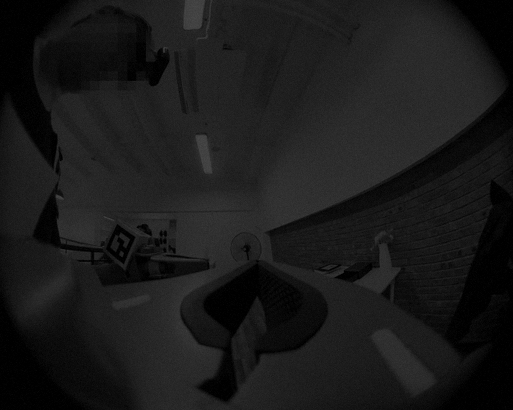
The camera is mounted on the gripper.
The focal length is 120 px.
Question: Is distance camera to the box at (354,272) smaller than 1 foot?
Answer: no

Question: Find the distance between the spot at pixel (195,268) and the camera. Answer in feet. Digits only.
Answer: 0.6

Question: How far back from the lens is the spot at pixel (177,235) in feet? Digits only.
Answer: 9.7

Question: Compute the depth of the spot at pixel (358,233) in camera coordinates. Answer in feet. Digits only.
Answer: 3.2

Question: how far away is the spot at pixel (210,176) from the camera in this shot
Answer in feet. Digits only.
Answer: 12.3

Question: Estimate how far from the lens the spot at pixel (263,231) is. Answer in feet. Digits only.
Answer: 11.5

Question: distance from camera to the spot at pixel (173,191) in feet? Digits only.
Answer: 11.0

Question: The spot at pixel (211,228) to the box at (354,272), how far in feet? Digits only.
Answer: 10.9

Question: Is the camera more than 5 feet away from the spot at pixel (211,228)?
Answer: yes

